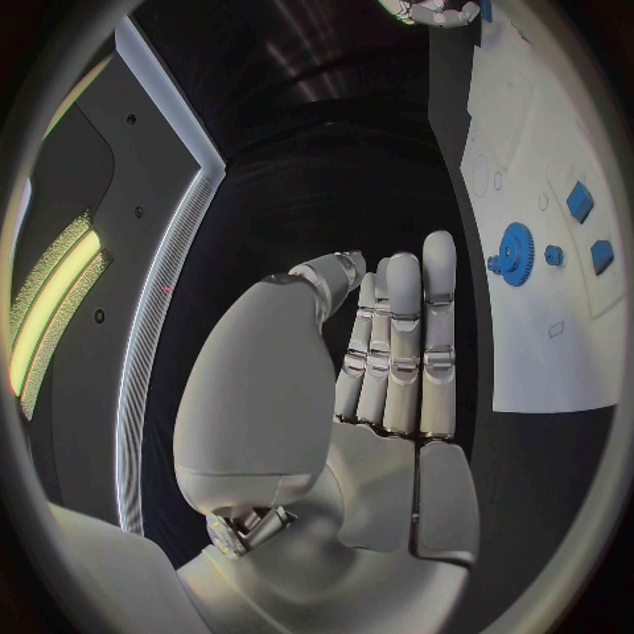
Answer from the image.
From the lens, pixel (x=186, y=336) is about 44 inches away.
The distance from the camera to pixel (x=171, y=267) is 55 inches.
The distance of pixel (x=461, y=169) from pixel (x=167, y=362) is about 75 inches.
Out of pixel (x=184, y=308) and pixel (x=370, y=168), closest to the camera is pixel (x=370, y=168).
distance from pixel (x=186, y=336) to pixel (x=171, y=267) is roughly 29 inches
The segment joining pixel (x=176, y=268) and pixel (x=370, y=168) has a length of 72 inches.
